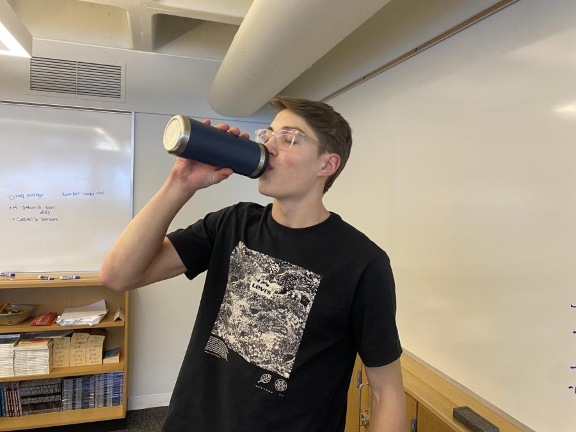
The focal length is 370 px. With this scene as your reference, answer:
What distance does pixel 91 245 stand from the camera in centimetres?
277

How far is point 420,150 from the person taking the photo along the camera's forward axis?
1.56m

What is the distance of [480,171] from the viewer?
125 centimetres

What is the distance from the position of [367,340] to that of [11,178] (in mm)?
2773

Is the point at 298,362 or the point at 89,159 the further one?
the point at 89,159

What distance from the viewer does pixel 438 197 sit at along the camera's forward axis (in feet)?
4.75

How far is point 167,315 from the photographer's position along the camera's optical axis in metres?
3.03

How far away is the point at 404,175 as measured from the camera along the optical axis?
1.67 m

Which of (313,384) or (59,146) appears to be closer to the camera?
(313,384)

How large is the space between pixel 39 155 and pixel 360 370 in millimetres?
2569

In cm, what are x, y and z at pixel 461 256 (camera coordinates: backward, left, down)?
(-131, -61, 14)

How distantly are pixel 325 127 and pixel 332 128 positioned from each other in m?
0.03

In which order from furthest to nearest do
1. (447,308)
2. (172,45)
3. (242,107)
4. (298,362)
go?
(172,45) > (242,107) > (447,308) > (298,362)

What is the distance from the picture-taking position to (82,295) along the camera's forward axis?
2.77 metres

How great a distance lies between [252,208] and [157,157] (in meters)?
2.03

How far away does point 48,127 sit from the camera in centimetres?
267

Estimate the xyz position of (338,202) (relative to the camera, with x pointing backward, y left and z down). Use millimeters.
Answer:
(-2336, -313, -84)

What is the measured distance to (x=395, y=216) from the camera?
5.65 ft

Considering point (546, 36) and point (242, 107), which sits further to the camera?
point (242, 107)

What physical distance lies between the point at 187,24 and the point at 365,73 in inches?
61.9

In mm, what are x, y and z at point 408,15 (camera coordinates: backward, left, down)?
(-1642, -528, -880)

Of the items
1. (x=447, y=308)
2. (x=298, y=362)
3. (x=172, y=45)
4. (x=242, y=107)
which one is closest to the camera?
(x=298, y=362)

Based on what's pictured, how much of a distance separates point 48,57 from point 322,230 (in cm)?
260
